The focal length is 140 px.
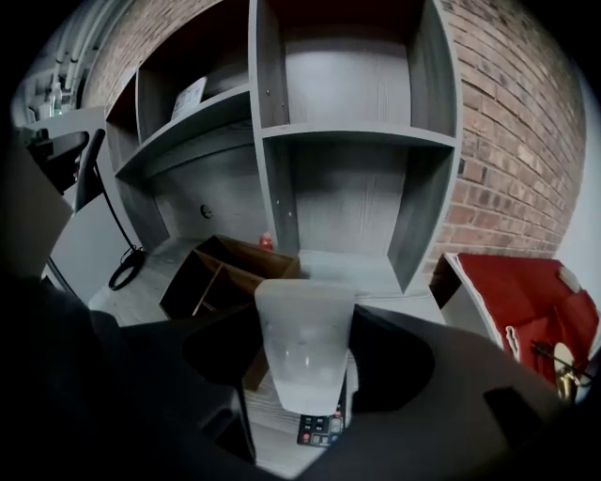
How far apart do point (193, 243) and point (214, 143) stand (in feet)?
1.23

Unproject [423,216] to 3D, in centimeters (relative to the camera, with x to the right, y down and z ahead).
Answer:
(20.3, -3.6, 19.9)

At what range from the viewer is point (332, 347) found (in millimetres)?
74

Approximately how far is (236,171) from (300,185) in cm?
17.1

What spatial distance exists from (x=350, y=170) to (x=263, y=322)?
30.2 centimetres

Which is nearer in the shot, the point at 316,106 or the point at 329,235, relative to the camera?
the point at 316,106

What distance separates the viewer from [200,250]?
233mm

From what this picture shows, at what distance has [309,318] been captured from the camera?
72 millimetres

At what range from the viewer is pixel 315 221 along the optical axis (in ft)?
1.15

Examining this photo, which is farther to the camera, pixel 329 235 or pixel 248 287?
pixel 329 235

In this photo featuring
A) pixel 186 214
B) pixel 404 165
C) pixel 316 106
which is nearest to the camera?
pixel 316 106

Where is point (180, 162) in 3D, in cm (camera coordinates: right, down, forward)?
(-36.0, -22.0, 30.4)

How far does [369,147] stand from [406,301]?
316 mm

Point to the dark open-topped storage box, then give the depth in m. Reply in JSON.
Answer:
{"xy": [218, 271], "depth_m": 0.177}

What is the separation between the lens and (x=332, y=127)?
13.3 centimetres

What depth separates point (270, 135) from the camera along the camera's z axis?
0.489 ft

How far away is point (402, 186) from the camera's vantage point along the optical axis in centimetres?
26.5

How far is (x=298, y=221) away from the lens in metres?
0.36

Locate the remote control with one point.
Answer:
(320, 430)
